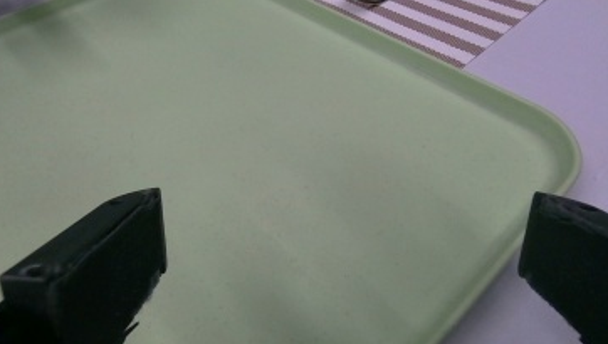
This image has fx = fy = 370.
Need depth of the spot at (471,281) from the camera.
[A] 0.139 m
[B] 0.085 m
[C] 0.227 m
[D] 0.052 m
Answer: A
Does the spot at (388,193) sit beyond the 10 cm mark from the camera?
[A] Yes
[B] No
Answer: A
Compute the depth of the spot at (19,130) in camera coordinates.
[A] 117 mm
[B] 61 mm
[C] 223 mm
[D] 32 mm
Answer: C
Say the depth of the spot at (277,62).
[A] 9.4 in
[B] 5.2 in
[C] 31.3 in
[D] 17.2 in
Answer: A
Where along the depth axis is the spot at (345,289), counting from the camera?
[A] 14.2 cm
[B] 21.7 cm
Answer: A
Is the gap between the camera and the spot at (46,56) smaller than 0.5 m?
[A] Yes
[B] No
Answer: A
